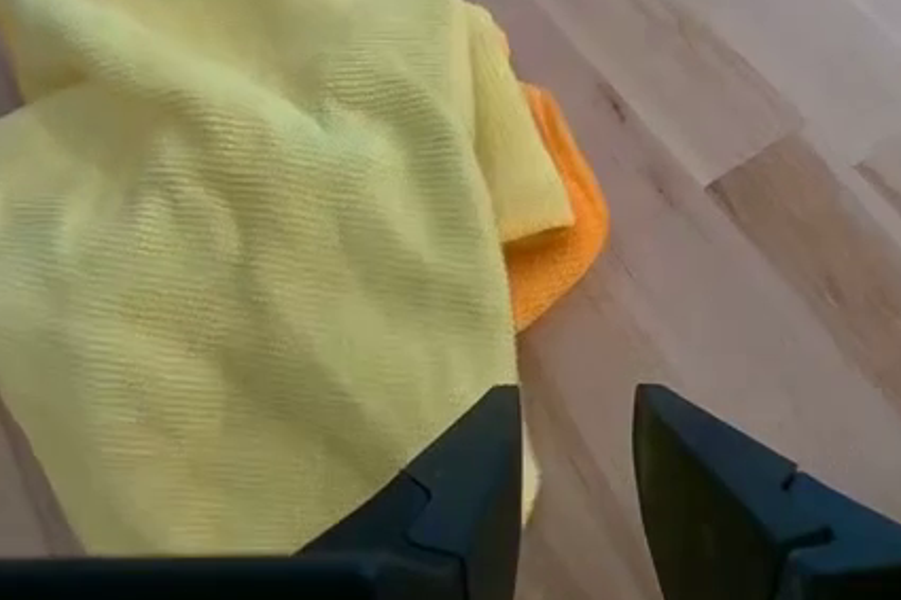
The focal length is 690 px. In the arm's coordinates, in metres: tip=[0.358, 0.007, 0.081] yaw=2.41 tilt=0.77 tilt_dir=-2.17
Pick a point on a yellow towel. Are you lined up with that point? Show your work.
Yellow towel: pixel (215, 232)
Where the gripper would land if lowered vertically: (606, 492)
Error right in the image ≈ -0.093 m
Error up in the image ≈ 0.057 m
Image right, in the arm's axes = (cos(yaw), sin(yaw)) = (cos(2.41), sin(2.41)) = (-0.744, 0.668)
Image up, in the arm's axes = (-sin(yaw), cos(yaw)) = (-0.668, -0.744)
Move = error right × image right + error up × image up = -0.093 × (-0.744, 0.668) + 0.057 × (-0.668, -0.744) = (0.031, -0.105) m
New position = tip + move = (0.358, 0.007) + (0.031, -0.105) = (0.389, -0.098) m
Distance to move = √(0.031² + (-0.105)²) = 0.109 m
Lined up (within 0.02 m)? 0.109 ≥ 0.02, so no
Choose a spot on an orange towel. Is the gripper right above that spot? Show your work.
Orange towel: pixel (548, 259)
Where the gripper would land if lowered vertically: (606, 492)
Error right in the image ≈ -0.014 m
Error up in the image ≈ 0.063 m
Image right, in the arm's axes = (cos(yaw), sin(yaw)) = (cos(2.41), sin(2.41)) = (-0.744, 0.668)
Image up, in the arm's axes = (-sin(yaw), cos(yaw)) = (-0.668, -0.744)
Move = error right × image right + error up × image up = -0.014 × (-0.744, 0.668) + 0.063 × (-0.668, -0.744) = (-0.032, -0.056) m
New position = tip + move = (0.358, 0.007) + (-0.032, -0.056) = (0.326, -0.049) m
Distance to move = √((-0.032)² + (-0.056)²) = 0.064 m
Lined up (within 0.02 m)? 0.064 ≥ 0.02, so no
